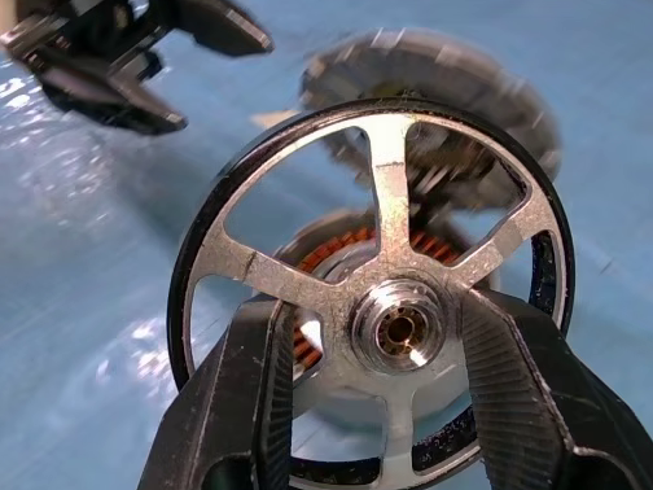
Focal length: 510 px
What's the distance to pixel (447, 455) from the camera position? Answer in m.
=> 0.105
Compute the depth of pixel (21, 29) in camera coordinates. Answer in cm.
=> 20.2
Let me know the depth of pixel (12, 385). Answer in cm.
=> 23.3
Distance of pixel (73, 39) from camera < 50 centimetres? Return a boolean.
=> true
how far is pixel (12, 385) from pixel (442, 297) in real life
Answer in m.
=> 0.224
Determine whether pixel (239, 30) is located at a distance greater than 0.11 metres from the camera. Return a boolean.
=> true
